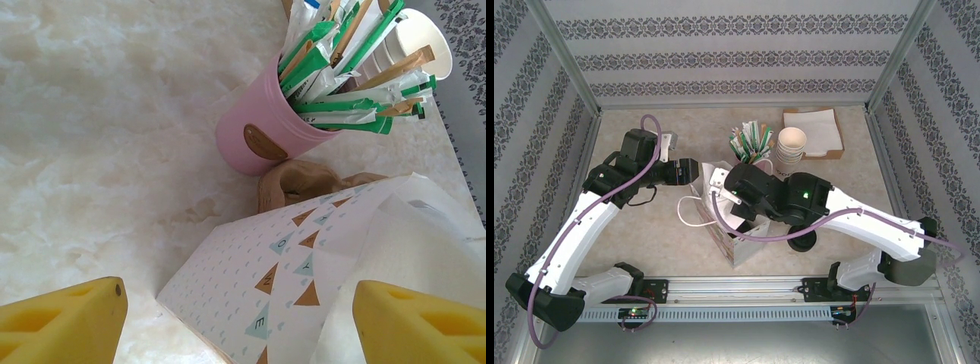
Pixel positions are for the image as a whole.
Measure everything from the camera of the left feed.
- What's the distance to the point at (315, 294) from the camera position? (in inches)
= 4.6
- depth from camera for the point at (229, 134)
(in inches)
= 14.6
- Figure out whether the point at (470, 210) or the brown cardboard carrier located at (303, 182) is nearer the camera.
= brown cardboard carrier located at (303, 182)
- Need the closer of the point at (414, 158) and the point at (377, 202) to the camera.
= point at (377, 202)
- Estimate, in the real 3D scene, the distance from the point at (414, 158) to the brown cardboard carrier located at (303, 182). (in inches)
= 13.3
